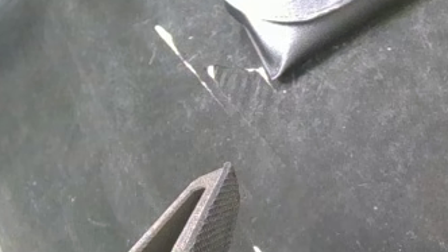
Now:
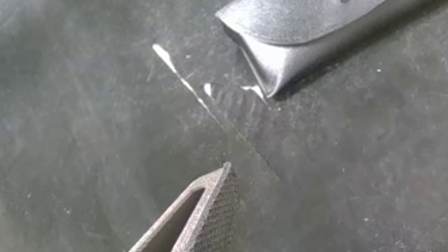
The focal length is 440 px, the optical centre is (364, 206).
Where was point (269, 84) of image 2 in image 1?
[273, 65]
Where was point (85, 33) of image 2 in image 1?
[87, 14]
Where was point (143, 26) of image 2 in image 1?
[145, 6]
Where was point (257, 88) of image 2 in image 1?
[261, 70]
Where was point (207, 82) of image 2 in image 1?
[210, 65]
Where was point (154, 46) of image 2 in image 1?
[156, 27]
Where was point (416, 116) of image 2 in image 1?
[428, 98]
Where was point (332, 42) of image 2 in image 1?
[339, 19]
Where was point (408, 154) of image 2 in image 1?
[419, 138]
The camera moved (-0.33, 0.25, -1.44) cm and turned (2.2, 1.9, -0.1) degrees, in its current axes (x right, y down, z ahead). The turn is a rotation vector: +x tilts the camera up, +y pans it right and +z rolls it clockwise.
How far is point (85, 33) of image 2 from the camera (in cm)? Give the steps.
In image 1: (87, 14)
Lens distortion: small
Without the rotation = (87, 14) rotated by (-2.2, -1.9, 0.1) degrees = (71, 29)
Disparity in x = 71 − 85 = -14 px
Pixels from centre = 71 − 364 = -293 px
Depth = (focal length × move right − pixels from centre × move ahead) / disparity = (440 × (-0.33) − (-293) × (-1.44)) / (-14) = (-145.2 − 421.92) / (-14) = -567.12 / (-14) = 40.5 cm
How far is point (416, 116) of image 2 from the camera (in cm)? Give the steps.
In image 1: (428, 98)
Lens distortion: small
Without the rotation = (428, 98) rotated by (-2.2, -1.9, 0.1) degrees = (413, 116)
Disparity in x = 413 − 416 = -3 px, too small to triangulate
Depth by eye ≈ 27.9 cm
